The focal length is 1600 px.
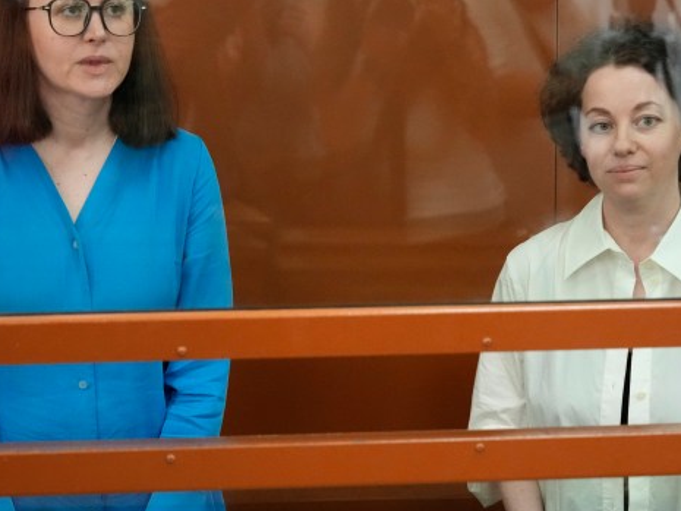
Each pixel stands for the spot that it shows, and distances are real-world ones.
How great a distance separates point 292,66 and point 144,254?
0.35 meters

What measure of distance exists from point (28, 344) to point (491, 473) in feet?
2.33

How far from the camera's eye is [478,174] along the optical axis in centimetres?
238

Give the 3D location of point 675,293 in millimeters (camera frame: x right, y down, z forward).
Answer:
(512, 58, 2425)

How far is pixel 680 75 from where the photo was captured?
2.41m

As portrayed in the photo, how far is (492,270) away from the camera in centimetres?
239

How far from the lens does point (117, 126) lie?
2352 millimetres

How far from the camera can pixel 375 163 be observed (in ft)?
7.75

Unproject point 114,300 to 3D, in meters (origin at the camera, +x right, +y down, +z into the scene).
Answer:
(-0.33, 0.07, 2.34)

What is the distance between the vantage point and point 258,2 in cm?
234

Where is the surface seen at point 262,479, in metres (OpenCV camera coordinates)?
(-0.11, 0.33, 2.36)

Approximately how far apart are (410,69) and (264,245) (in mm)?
336

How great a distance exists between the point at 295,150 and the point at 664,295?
0.60m

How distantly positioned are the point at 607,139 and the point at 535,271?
226 millimetres

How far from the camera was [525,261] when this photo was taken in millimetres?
2393

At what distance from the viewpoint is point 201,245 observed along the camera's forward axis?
7.77 feet

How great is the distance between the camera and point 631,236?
2421mm

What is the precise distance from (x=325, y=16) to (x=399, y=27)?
0.11 meters
